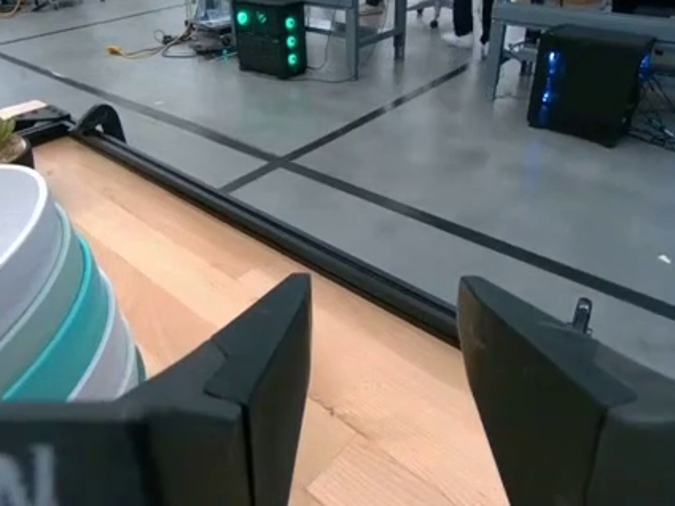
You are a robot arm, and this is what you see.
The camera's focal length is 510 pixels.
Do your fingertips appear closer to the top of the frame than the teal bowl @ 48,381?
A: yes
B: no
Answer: A: yes
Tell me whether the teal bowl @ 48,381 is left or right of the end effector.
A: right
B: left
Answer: B: left
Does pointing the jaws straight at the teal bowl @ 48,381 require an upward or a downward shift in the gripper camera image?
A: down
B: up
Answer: A: down
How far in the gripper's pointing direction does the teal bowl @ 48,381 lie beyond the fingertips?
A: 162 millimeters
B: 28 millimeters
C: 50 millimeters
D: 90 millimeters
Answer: C: 50 millimeters
